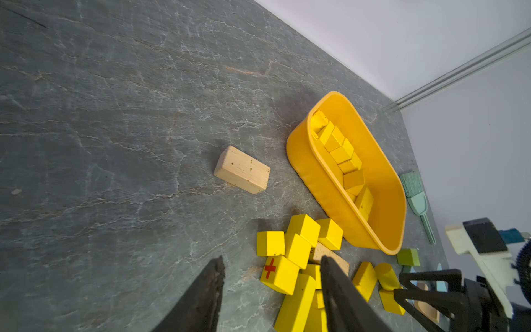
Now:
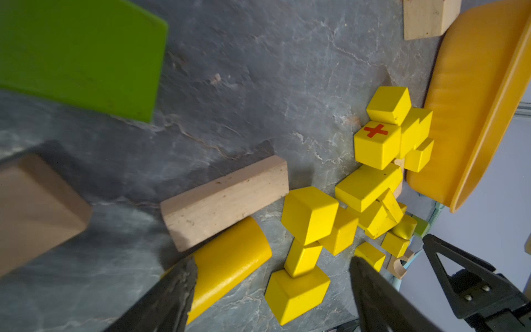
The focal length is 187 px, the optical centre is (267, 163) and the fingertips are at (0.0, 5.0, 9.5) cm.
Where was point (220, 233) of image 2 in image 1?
out of view
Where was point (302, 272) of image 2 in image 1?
out of view
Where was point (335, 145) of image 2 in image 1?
[247, 303]
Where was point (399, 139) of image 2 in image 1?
[289, 262]
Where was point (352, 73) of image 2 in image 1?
[224, 253]
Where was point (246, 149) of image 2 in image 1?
out of view
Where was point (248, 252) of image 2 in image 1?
out of view
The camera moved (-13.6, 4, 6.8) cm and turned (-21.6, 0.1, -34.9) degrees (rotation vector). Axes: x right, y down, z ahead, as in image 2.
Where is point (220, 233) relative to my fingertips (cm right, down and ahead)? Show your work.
Same point in image 1: out of view, so can't triangulate
Depth ≈ 11.7 cm
Right of the camera ≈ -3.0 cm
Down from the camera ≈ 4.1 cm
From the fingertips = (right, down, depth) - fingertips = (-3.0, 4.1, 11.7) - (0.0, 5.0, 9.5) = (-3.0, -0.9, 2.2) cm
If I closed now, would that point be between the fingertips? no
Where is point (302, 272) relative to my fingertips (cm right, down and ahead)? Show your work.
Same point in image 1: out of view, so can't triangulate
Depth ≈ 17.8 cm
Right of the camera ≈ 3.4 cm
Down from the camera ≈ 9.7 cm
From the fingertips = (right, down, depth) - fingertips = (3.4, 9.7, 17.8) - (0.0, 5.0, 9.5) = (3.4, 4.7, 8.3) cm
If I closed now, would that point be between the fingertips? no
